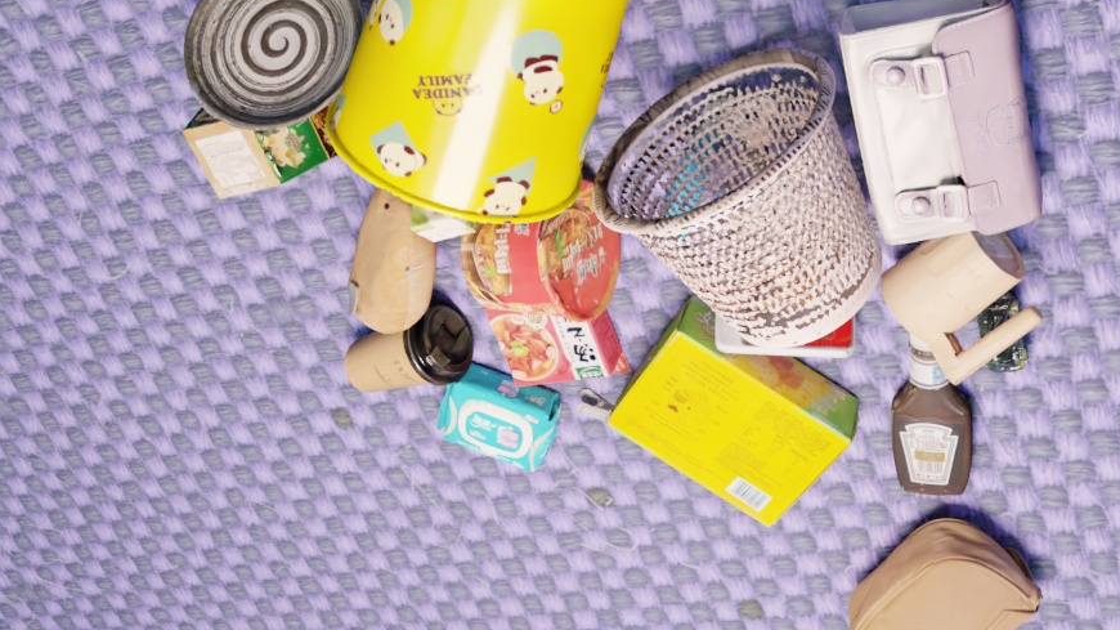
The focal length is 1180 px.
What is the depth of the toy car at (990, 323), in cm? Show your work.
Edge pixels: (1004, 294), (1017, 371)
Physical span ≈ 7.3 cm
Span in the image = √((1017 − 1004)² + (371 − 294)²) = 78 px
Distance = focal length × physical span / span in the image = 1180 × 7.3 / 78 = 110.4 cm
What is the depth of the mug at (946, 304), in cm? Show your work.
Edge pixels: (910, 336), (1019, 254)
Physical span ≈ 12.2 cm
Span in the image = √((1019 − 910)² + (336 − 254)²) = 136 px
Distance = focal length × physical span / span in the image = 1180 × 12.2 / 136 = 105.9 cm
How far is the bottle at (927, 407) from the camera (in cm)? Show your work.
Edge pixels: (916, 338), (916, 493)
Physical span ≈ 15.3 cm
Span in the image = 493 − 338 = 155 px
Distance = focal length × physical span / span in the image = 1180 × 15.3 / 155 = 116.5 cm
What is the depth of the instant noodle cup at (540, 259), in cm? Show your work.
Edge pixels: (461, 250), (620, 250)
Physical span ≈ 15.4 cm
Span in the image = 620 − 461 = 159 px
Distance = focal length × physical span / span in the image = 1180 × 15.4 / 159 = 114.3 cm
